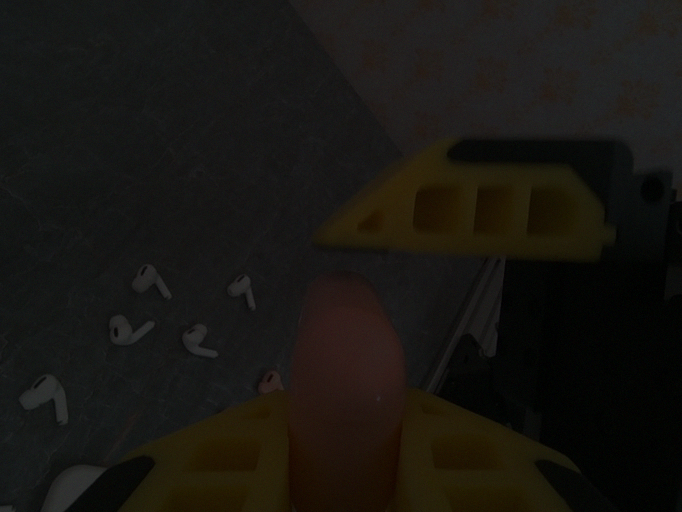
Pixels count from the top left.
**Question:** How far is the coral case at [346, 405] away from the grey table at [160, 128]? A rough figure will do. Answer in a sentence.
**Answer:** A string stretched from the coral case at [346, 405] to the grey table at [160, 128] would measure 41cm.

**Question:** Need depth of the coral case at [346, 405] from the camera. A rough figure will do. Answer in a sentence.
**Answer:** The coral case at [346, 405] sits 7cm from the camera.

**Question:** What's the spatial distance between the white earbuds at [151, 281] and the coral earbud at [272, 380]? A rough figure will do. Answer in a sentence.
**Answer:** Between the white earbuds at [151, 281] and the coral earbud at [272, 380], the distance is 13cm.

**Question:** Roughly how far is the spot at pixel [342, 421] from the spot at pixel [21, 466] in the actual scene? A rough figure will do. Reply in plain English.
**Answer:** Straight-line distance, the spot at pixel [342, 421] to the spot at pixel [21, 466]: 28cm.

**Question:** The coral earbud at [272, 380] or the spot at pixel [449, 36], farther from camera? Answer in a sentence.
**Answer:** Given the coral earbud at [272, 380] and the spot at pixel [449, 36], the farther one from the lens is the spot at pixel [449, 36].

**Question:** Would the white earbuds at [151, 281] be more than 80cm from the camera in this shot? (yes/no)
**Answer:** no

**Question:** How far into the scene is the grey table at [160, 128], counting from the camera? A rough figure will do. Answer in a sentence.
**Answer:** The grey table at [160, 128] appears at a camera distance of 40cm.

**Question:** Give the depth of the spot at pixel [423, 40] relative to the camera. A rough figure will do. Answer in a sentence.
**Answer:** The z-distance from the camera to the spot at pixel [423, 40] is 63cm.

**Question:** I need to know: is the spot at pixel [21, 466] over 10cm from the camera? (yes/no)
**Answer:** yes

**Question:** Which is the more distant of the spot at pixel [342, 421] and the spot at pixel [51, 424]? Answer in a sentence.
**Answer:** Between the spot at pixel [342, 421] and the spot at pixel [51, 424], the one lying at greater depth is the spot at pixel [51, 424].

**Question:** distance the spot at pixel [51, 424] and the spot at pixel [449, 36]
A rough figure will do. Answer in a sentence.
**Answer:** The distance of the spot at pixel [51, 424] from the spot at pixel [449, 36] is about 65cm.

